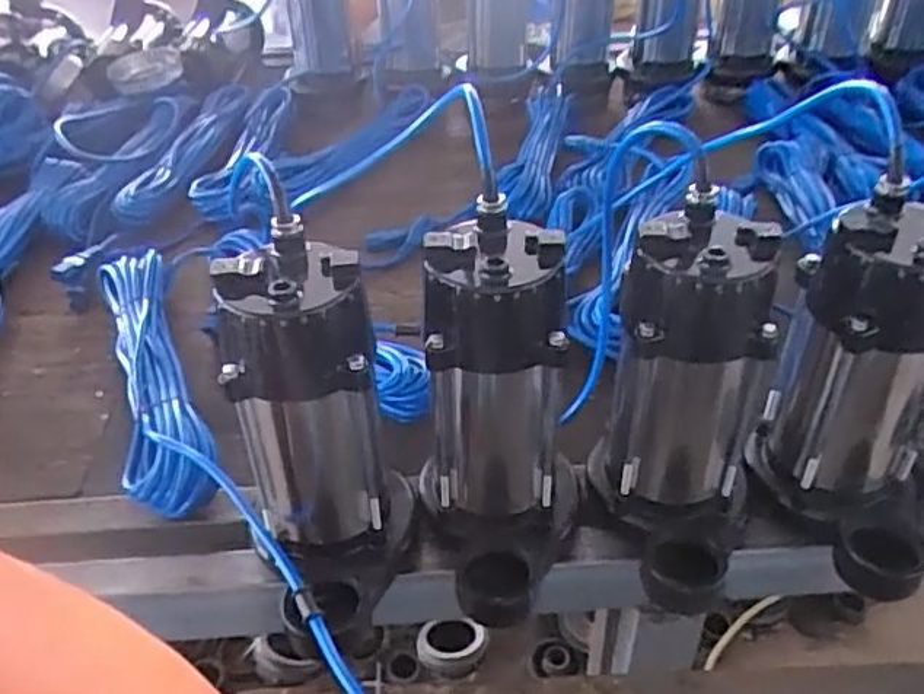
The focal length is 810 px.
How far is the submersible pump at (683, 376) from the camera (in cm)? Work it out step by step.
Edge pixels: (720, 213), (649, 601)
Real size: about 26.5 cm
Size in pixels = sqrt((720 - 649)^2 + (601 - 213)^2) = 394 px
Distance from the camera = focal length * real size / size in pixels = 810 * 26.5 / 394 = 54.5 cm
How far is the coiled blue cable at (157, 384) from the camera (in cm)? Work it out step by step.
Edge pixels: (146, 251), (176, 519)
Real size: about 24.4 cm
Size in pixels = sqrt((176 - 146)^2 + (519 - 251)^2) = 270 px
Distance from the camera = focal length * real size / size in pixels = 810 * 24.4 / 270 = 73.2 cm
